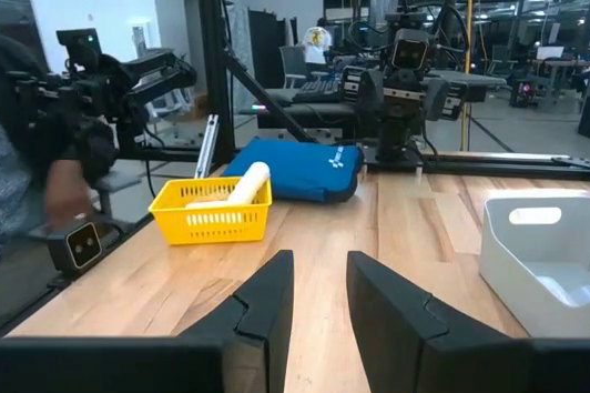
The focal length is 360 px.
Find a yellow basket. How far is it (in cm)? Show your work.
Location: (226, 223)
Edge pixels: (152, 213), (267, 207)
Span in the image = √((267 − 152)² + (213 − 207)²) = 115 px
True span ≈ 14.2 cm
Distance = focal length × true span / span in the image = 360 × 14.2 / 115 = 44.5 cm
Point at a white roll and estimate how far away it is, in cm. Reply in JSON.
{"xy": [256, 175], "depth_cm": 51.1}
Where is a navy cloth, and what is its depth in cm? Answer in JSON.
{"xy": [315, 168], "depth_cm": 58.0}
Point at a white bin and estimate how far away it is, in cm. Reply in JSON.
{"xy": [547, 234], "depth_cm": 42.0}
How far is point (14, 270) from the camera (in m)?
0.429
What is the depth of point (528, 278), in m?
0.303
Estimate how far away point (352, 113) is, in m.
1.057
